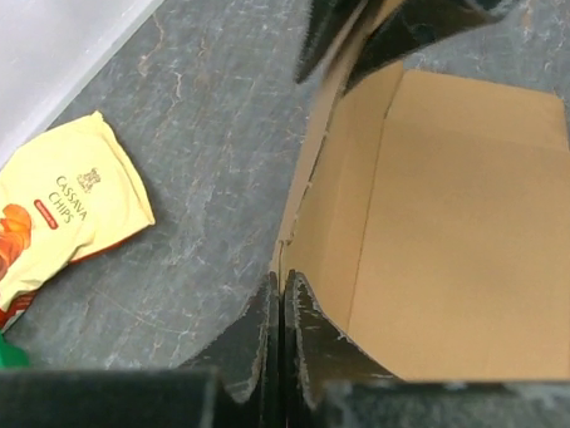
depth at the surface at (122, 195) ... 51.7 cm.
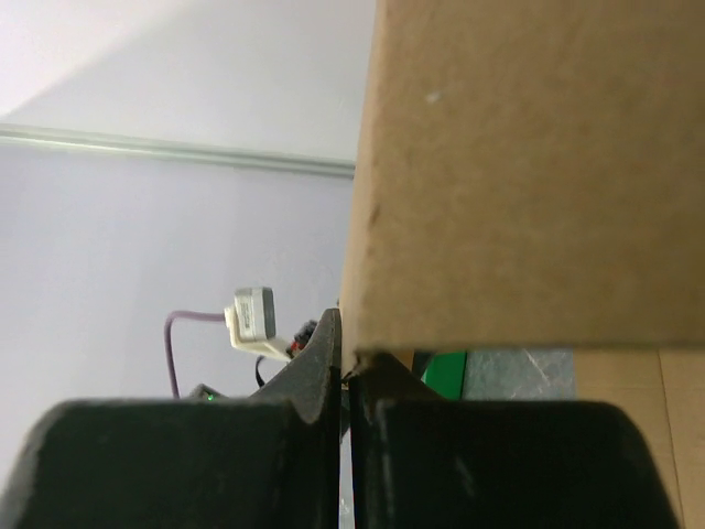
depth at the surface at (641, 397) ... 28.5 cm.
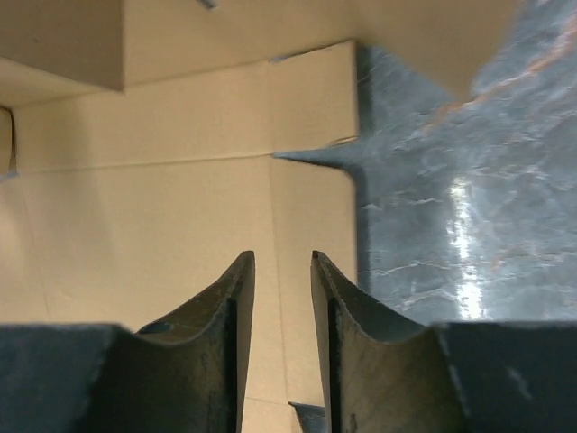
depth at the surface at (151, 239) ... 28.3 cm.
